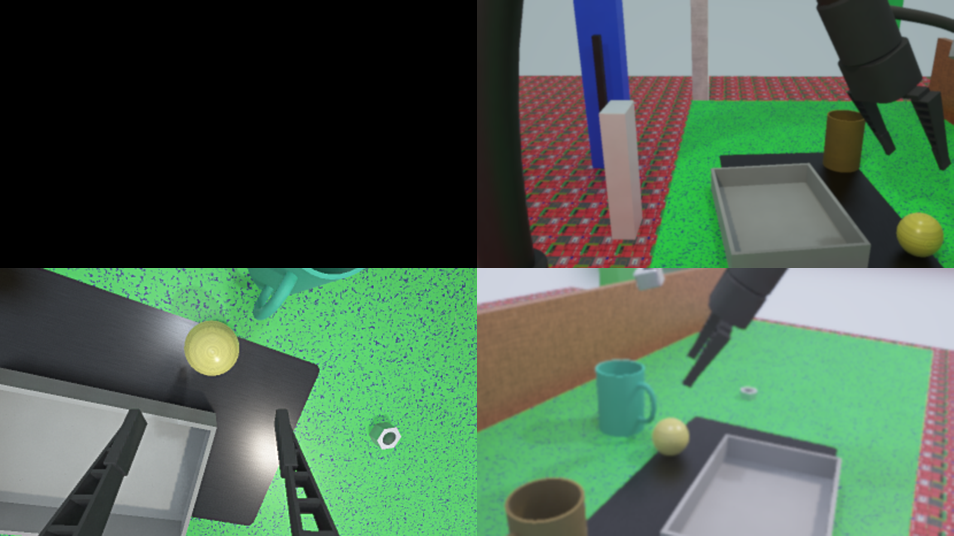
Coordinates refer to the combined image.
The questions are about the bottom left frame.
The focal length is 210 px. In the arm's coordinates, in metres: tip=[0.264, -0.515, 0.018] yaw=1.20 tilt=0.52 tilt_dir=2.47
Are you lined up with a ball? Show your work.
Ball: pixel (212, 347)
Where the gripper would land: (207, 374)
Error right in the picture ≈ 0.006 m
Error up in the picture ≈ 0.029 m
Picture right, in the arm's axes = (cos(yaw), sin(yaw)) = (cos(1.20), sin(1.20)) = (0.362, 0.932)
Picture up, in the arm's axes = (-sin(yaw), cos(yaw)) = (-0.932, 0.362)
Move = error right × picture right + error up × picture up = 0.006 × (0.362, 0.932) + 0.029 × (-0.932, 0.362) = (-0.025, 0.016) m
Target = tip + move = (0.264, -0.515) + (-0.025, 0.016) = (0.239, -0.499) m
Length of the move = √((-0.025)² + 0.016²) = 0.030 m
Lined up (within 0.02 m)? 0.030 ≥ 0.02, so no
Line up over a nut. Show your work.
Nut: pixel (388, 438)
Where the gripper would land: (207, 374)
Error right in the picture ≈ 0.257 m
Error up in the picture ≈ -0.117 m
Picture right, in the arm's axes = (cos(yaw), sin(yaw)) = (cos(1.20), sin(1.20)) = (0.362, 0.932)
Picture up, in the arm's axes = (-sin(yaw), cos(yaw)) = (-0.932, 0.362)
Move = error right × picture right + error up × picture up = 0.257 × (0.362, 0.932) + (-0.117) × (-0.932, 0.362) = (0.202, 0.197) m
Target = tip + move = (0.264, -0.515) + (0.202, 0.197) = (0.466, -0.318) m
Length of the move = √(0.202² + 0.197²) = 0.282 m
Lined up before the move (within 0.02 m)? 0.282 ≥ 0.02, so no
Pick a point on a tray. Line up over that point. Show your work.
Tray: pixel (55, 447)
Where the gripper would land: (207, 374)
Error right in the picture ≈ -0.184 m
Error up in the picture ≈ -0.090 m
Picture right, in the arm's axes = (cos(yaw), sin(yaw)) = (cos(1.20), sin(1.20)) = (0.362, 0.932)
Picture up, in the arm's axes = (-sin(yaw), cos(yaw)) = (-0.932, 0.362)
Move = error right × picture right + error up × picture up = -0.184 × (0.362, 0.932) + (-0.090) × (-0.932, 0.362) = (0.017, -0.204) m
Target = tip + move = (0.264, -0.515) + (0.017, -0.204) = (0.281, -0.719) m
Length of the move = √(0.017² + (-0.204)²) = 0.205 m
Lined up before the move (within 0.02 m)? 0.205 ≥ 0.02, so no
